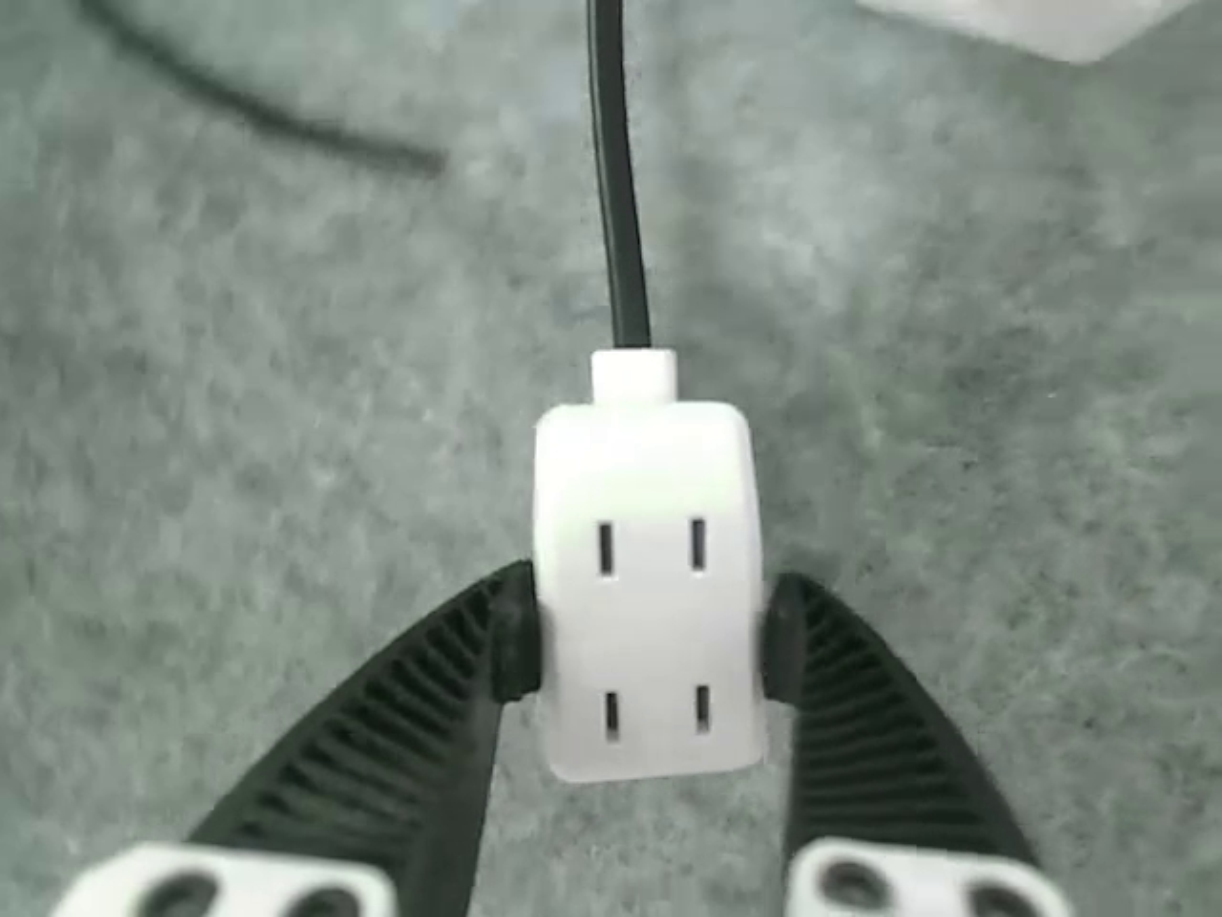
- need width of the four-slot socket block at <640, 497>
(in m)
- about 0.032 m
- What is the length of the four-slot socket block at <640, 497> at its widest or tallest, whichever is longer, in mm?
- about 60 mm
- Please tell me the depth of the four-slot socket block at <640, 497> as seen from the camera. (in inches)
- about 4.7 in
